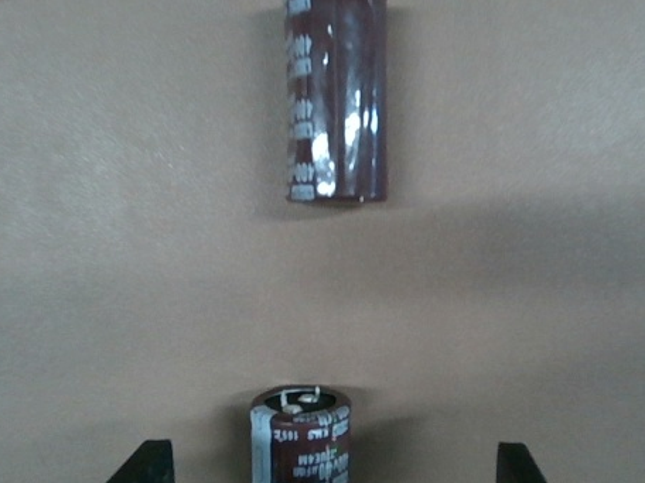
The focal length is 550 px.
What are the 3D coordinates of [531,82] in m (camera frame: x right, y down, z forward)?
(0.066, -0.050, 0.170)

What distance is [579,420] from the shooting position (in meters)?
0.177

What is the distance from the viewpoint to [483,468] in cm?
17.8

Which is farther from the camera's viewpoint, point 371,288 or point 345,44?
point 371,288

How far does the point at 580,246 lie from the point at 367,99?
0.087 meters

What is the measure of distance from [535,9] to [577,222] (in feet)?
0.225

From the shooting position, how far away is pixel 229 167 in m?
0.175

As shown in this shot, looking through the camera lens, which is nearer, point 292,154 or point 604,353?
point 292,154

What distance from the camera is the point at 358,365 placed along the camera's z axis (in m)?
0.178

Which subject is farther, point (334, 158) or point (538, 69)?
point (538, 69)

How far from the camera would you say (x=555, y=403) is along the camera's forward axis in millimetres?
176

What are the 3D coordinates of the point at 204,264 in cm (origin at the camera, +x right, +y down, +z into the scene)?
(-3.7, 0.8, 17.7)

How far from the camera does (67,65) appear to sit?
0.174 metres

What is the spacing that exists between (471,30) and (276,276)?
9.8 cm

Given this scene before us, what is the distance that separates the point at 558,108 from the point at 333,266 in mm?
88

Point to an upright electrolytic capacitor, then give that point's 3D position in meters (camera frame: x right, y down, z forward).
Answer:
(301, 479), at (-0.006, 0.067, 0.152)

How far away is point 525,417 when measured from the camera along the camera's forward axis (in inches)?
6.97

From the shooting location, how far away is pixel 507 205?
0.173 m
